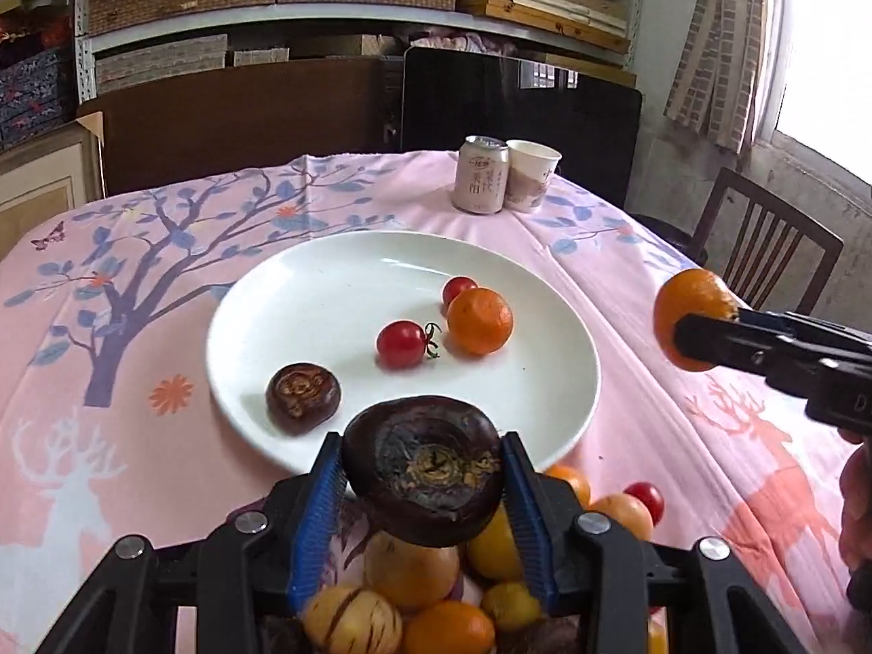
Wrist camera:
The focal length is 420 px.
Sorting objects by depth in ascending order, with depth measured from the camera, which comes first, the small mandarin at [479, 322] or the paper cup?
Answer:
the small mandarin
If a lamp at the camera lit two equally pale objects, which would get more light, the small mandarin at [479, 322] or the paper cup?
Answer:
the small mandarin
